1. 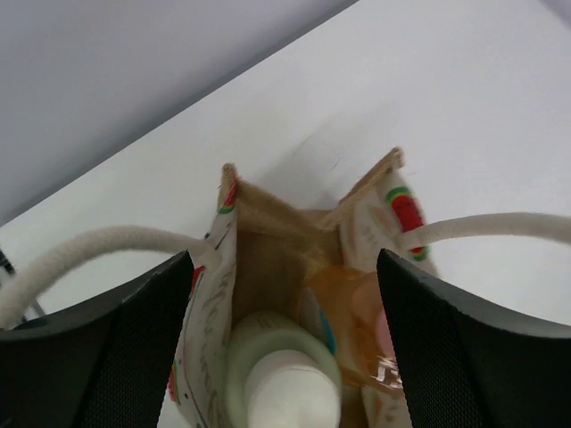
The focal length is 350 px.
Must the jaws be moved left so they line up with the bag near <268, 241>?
Yep.
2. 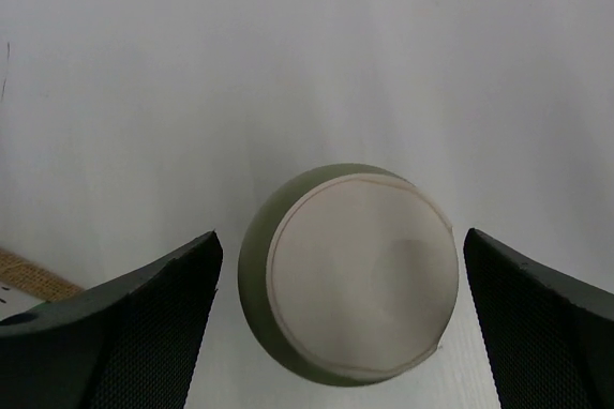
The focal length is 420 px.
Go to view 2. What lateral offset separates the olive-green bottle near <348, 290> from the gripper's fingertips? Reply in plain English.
The lateral offset of the olive-green bottle near <348, 290> from the gripper fingertips is 0.2 cm to the right.
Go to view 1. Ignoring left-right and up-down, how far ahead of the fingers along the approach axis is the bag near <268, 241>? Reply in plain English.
Along where the gripper points, the separation between its tips and the bag near <268, 241> is 11.1 cm.
